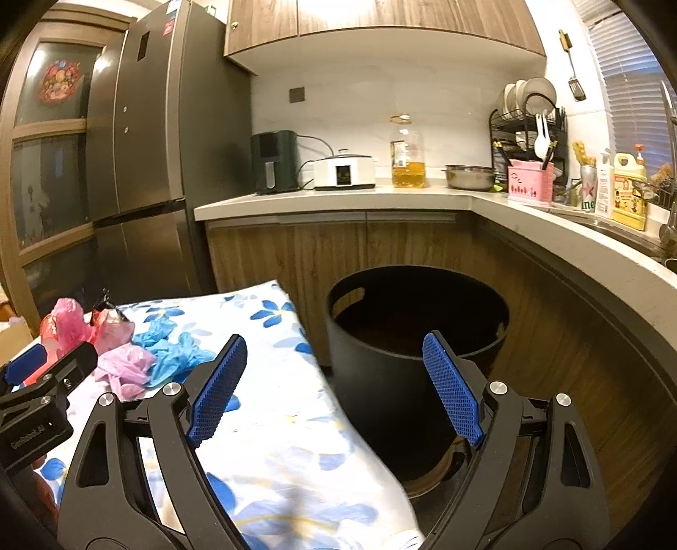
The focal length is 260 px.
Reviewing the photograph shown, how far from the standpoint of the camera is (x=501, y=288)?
21.95 inches

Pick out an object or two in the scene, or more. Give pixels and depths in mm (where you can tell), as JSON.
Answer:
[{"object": "wooden counter", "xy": [381, 195], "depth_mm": 756}, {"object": "black bin", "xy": [418, 338]}, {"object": "air fryer", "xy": [273, 160], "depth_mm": 1072}, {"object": "oil bottle", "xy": [405, 152], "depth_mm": 1002}]

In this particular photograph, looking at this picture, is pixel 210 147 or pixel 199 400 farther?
pixel 210 147

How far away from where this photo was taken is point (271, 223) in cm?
86.0

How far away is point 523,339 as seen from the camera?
1.382 ft

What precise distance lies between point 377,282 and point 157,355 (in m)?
0.326

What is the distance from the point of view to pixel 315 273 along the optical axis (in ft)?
2.946

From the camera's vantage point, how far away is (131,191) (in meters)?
0.752

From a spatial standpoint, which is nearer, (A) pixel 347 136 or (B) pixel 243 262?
(B) pixel 243 262

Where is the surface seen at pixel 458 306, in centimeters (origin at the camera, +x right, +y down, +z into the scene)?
(18.8, 5.7, 35.8)

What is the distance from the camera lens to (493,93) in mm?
973

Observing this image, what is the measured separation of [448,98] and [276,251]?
3.860 ft

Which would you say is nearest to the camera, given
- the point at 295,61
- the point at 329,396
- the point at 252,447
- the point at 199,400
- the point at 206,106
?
the point at 199,400

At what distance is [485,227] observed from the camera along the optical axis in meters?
0.654

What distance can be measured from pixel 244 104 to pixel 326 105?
45.3 centimetres

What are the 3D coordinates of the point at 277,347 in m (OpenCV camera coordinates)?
(-0.082, 0.112, 0.349)

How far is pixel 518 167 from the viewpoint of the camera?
1.985ft

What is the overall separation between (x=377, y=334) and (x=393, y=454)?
0.633ft
